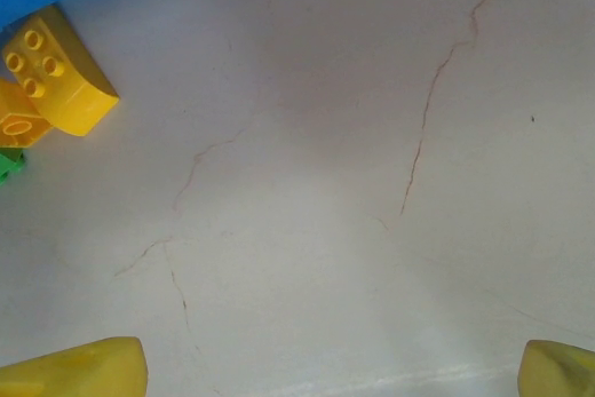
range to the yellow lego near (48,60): 21.5 cm
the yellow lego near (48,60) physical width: 3.6 cm
